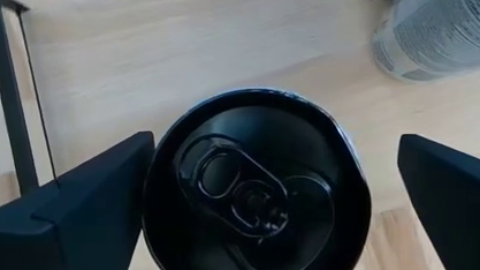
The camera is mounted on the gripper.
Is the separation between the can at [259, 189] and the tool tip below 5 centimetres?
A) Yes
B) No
A
